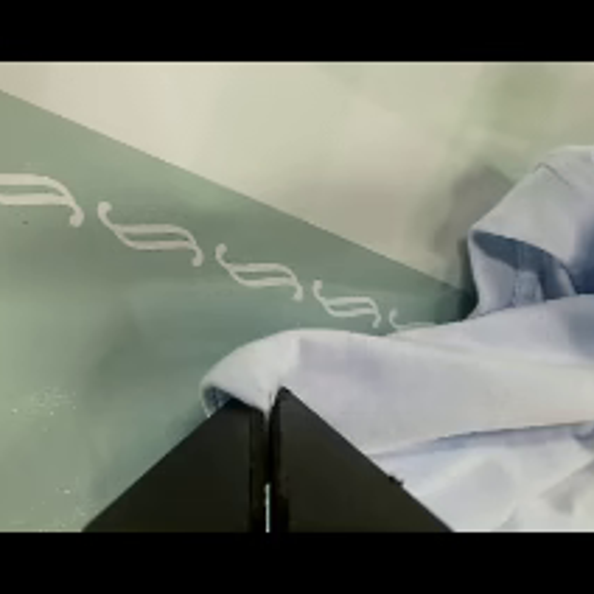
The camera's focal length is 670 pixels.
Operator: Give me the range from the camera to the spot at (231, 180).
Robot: The depth of the spot at (231, 180) is 18.0 centimeters.
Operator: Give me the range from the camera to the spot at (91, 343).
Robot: The depth of the spot at (91, 343) is 17.3 centimeters.
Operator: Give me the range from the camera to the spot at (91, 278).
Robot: The depth of the spot at (91, 278) is 16.8 centimeters.
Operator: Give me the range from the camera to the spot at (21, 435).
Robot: The depth of the spot at (21, 435) is 17.1 centimeters.
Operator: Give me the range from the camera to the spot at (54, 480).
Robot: The depth of the spot at (54, 480) is 18.0 centimeters.
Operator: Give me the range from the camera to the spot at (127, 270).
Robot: The depth of the spot at (127, 270) is 17.2 centimeters.
